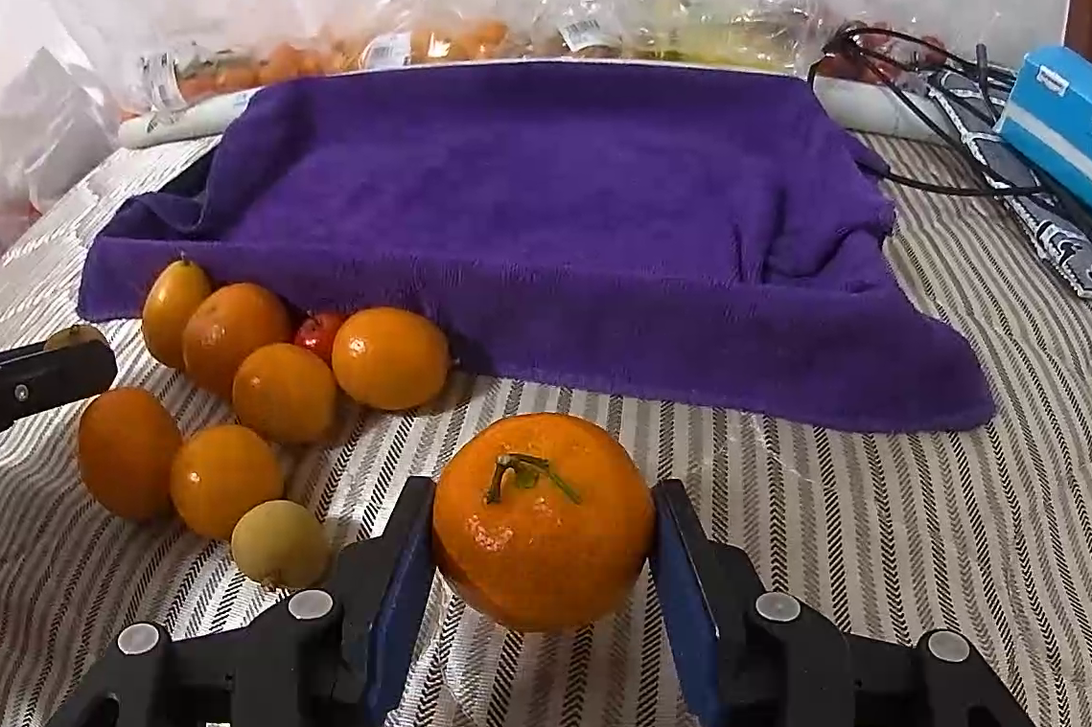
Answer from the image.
**Question:** What distance separates the large orange mandarin from the camera?
A. 4 inches
B. 2 inches
**Answer:** A

**Question:** Does the large orange mandarin measure less than 2 inches from side to side?
A. No
B. Yes
**Answer:** B

**Question:** How far are the pale yellow fruit near [280, 545] and the large orange mandarin near [544, 521] from each other?
A. 3 inches
B. 21 inches
C. 11 inches
D. 6 inches
**Answer:** A

**Question:** Camera distance of the pale yellow fruit?
A. 5 inches
B. 10 inches
C. 3 inches
**Answer:** A

